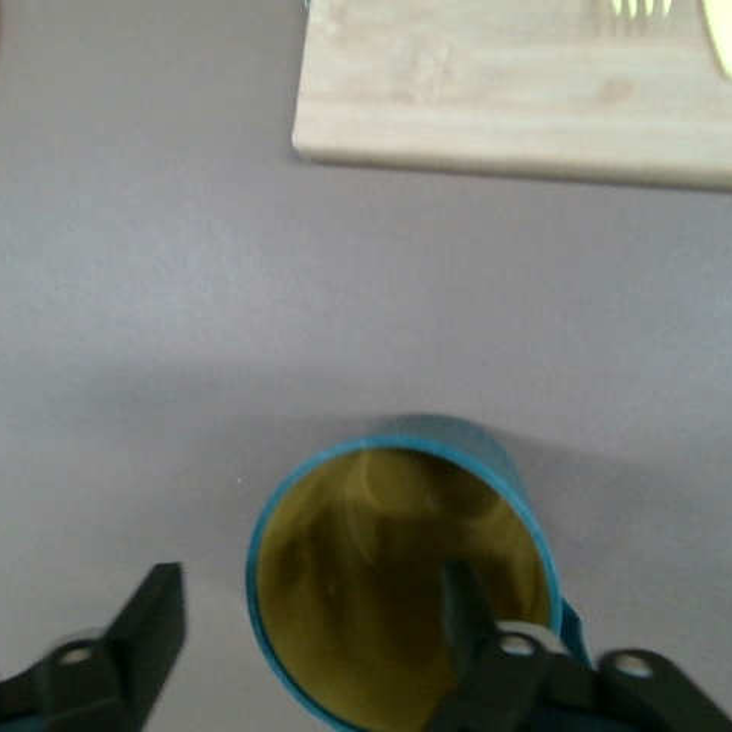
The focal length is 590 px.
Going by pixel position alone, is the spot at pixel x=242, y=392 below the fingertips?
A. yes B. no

B. no

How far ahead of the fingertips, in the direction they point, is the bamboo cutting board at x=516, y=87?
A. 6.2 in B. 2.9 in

B. 2.9 in

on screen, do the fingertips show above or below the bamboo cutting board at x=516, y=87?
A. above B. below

B. below

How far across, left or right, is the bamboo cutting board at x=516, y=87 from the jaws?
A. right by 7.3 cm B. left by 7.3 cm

A. right by 7.3 cm

